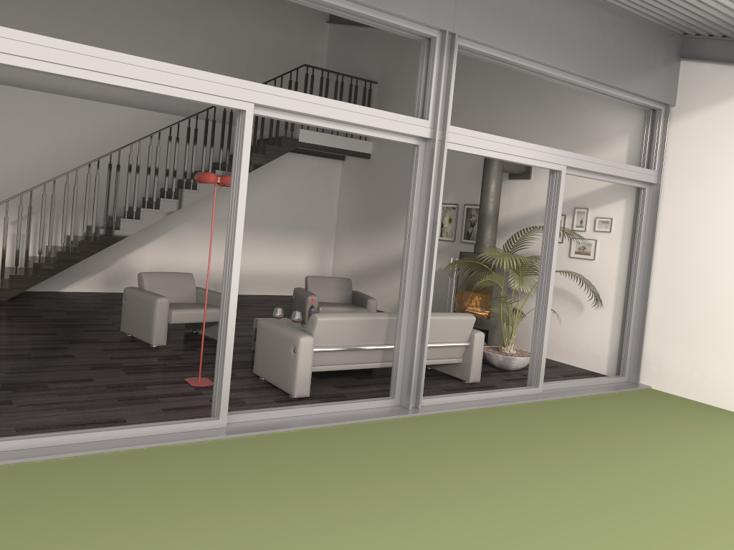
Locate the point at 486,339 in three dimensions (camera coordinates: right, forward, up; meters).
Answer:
(1.61, 8.56, -1.20)

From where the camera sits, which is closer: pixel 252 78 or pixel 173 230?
pixel 173 230

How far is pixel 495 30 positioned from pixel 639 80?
2.05m

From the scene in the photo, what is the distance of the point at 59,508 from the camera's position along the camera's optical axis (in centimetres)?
303

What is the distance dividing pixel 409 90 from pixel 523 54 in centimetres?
542

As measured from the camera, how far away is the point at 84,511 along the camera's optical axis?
9.91ft

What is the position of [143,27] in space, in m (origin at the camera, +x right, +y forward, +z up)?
(-3.93, 11.16, 3.92)

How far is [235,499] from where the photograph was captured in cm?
330

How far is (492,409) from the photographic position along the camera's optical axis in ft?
17.9

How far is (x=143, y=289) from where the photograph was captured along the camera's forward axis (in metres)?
6.95

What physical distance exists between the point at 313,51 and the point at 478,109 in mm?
4993

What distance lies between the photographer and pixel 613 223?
7421mm

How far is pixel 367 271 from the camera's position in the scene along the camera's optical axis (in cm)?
1156

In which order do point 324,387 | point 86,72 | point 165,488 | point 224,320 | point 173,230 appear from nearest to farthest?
point 165,488
point 86,72
point 224,320
point 324,387
point 173,230

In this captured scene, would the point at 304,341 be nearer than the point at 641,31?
Yes

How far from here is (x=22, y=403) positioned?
4481 millimetres

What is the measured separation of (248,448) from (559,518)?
1.90 metres

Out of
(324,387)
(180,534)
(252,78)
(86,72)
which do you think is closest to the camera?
(180,534)

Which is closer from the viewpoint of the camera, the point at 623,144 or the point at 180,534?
the point at 180,534

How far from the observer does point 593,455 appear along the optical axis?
14.9ft

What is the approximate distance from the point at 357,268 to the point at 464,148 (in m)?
6.70

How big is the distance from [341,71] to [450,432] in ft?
31.0

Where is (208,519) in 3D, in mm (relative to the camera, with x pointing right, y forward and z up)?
(-761, 3058, -1297)
